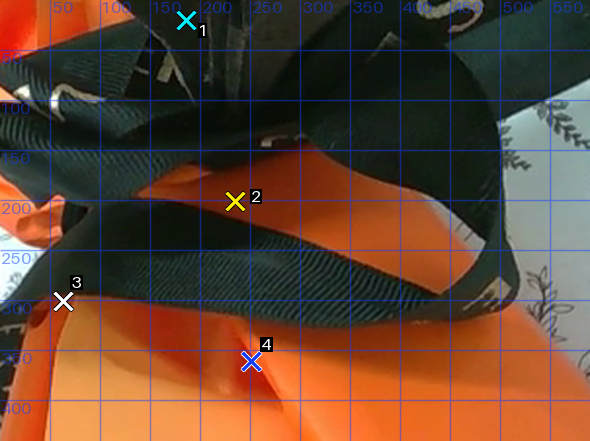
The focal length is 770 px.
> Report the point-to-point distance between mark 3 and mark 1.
59 mm
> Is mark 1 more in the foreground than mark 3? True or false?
True
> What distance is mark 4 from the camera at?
114 mm
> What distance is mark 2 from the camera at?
129 mm
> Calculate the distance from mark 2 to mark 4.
29 mm
